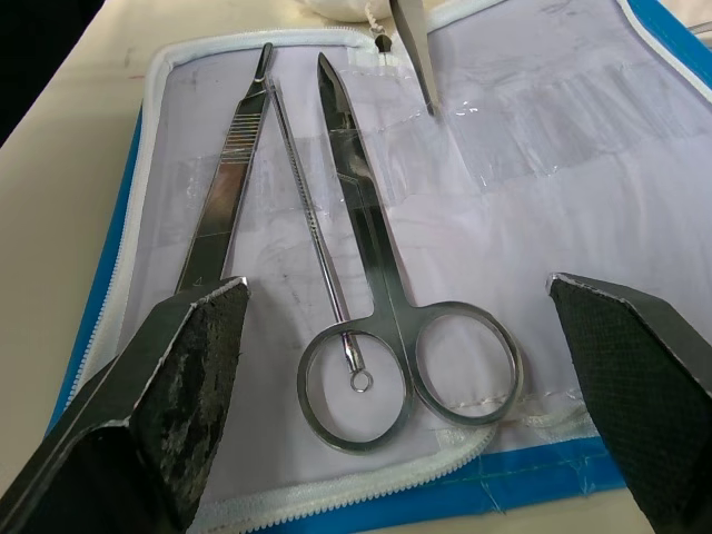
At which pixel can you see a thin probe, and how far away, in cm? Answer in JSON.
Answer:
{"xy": [316, 234], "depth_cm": 11.5}

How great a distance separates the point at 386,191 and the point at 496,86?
0.185ft

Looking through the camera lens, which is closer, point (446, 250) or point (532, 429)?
point (532, 429)

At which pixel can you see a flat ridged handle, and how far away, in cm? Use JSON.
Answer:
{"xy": [228, 200], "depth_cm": 12.3}

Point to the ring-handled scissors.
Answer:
[378, 300]

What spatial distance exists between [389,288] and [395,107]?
0.228ft

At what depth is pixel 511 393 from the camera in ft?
0.295

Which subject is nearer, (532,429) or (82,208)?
(532,429)

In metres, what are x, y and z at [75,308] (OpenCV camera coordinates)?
(-0.070, 0.011, 0.108)

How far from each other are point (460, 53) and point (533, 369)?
0.113 metres

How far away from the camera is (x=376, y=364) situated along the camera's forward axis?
0.309ft

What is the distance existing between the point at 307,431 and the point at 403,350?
2.6 cm

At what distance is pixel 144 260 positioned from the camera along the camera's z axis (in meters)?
0.114

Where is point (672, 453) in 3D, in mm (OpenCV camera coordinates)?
(44, 26, 61)

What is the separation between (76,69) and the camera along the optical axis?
19.7 centimetres

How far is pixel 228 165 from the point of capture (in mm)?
132

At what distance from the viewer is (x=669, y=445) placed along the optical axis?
62mm

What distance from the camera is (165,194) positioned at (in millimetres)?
127

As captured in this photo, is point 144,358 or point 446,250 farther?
point 446,250

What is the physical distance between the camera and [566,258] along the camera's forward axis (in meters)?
0.105
